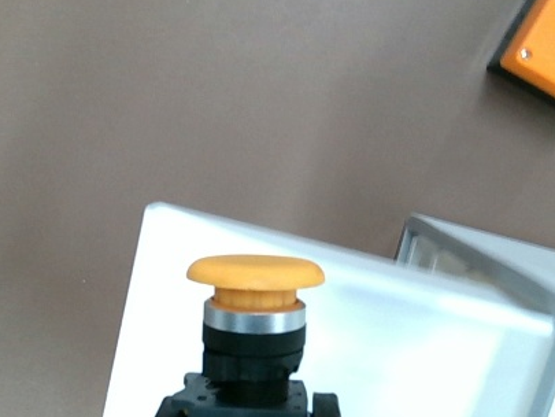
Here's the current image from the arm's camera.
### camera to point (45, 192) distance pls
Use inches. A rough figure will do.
19in.

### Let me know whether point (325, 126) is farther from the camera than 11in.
Yes.

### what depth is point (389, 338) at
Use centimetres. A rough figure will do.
23cm.

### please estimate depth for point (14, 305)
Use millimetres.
494mm.

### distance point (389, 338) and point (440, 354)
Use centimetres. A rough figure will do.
2cm.

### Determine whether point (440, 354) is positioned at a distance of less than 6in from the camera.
No.

